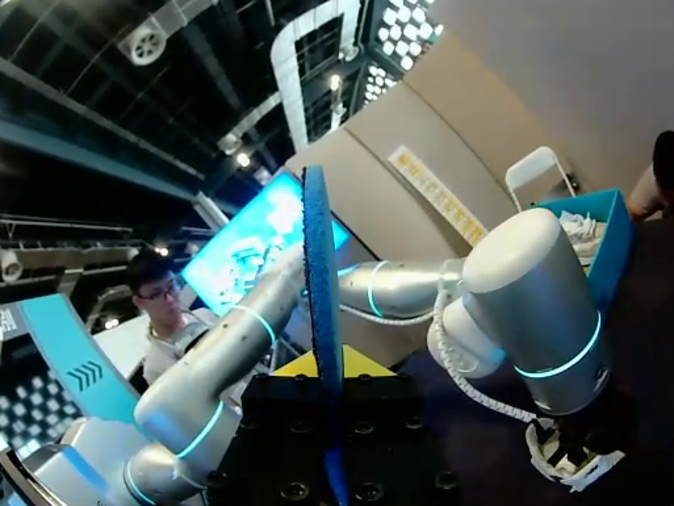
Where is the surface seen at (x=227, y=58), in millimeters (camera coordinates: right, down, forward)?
(-2366, -4208, 4576)

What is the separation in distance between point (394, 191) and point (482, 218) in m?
0.876

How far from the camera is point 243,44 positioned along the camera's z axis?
4.521 meters

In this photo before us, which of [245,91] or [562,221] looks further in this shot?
[245,91]

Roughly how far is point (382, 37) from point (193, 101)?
4806 millimetres

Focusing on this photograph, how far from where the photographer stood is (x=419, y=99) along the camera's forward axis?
2248 millimetres

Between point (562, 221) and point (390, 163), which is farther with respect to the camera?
point (390, 163)

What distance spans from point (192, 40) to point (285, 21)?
195.1cm

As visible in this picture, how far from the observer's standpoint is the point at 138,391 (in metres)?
2.012

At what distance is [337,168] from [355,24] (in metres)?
5.696

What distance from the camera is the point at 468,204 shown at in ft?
7.377

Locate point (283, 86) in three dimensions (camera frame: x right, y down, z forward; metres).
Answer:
(-1.288, -3.995, 5.689)

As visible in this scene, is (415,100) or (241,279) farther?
(415,100)

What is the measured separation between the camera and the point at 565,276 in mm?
144

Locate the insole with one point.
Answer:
[318,317]

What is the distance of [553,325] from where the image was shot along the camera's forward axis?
14.7 centimetres

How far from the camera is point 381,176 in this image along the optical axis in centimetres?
218.4

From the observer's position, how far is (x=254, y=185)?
8.166 m
